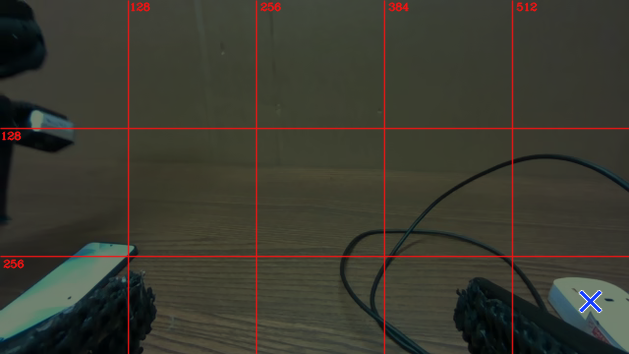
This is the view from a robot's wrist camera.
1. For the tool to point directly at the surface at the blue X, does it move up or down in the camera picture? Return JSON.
{"answer": "down"}
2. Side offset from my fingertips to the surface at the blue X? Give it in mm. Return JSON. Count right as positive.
{"right_mm": 253}
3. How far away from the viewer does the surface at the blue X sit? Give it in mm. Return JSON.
{"answer_mm": 288}
